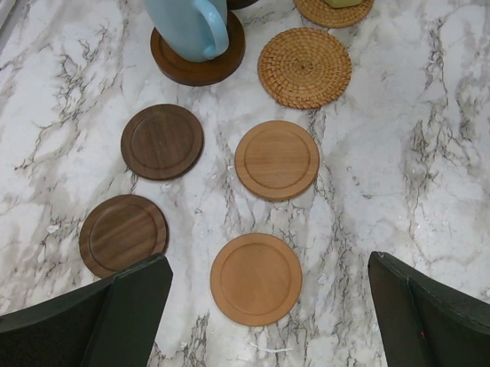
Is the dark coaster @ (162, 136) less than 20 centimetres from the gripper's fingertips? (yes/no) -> No
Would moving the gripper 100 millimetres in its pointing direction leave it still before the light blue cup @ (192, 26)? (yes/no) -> Yes
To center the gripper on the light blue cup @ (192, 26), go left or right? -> Left
